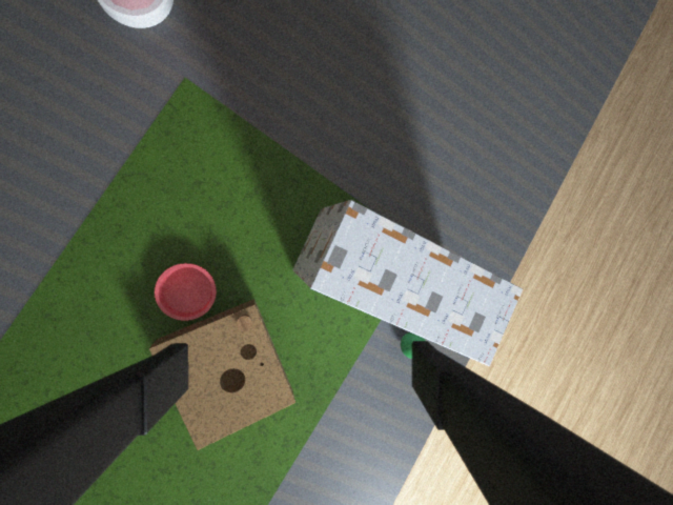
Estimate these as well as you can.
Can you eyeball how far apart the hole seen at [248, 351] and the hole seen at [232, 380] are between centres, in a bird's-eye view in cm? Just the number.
4.2
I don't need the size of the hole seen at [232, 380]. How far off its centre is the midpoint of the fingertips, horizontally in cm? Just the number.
15.1
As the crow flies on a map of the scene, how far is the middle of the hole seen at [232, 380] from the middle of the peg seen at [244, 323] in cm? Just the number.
7.8
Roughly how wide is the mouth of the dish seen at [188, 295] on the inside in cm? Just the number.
6.5
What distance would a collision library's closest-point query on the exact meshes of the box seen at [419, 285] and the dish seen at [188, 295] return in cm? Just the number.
10.5
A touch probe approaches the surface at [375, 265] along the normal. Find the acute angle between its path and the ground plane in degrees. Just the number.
90
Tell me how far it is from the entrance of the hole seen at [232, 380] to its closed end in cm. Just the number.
2.1
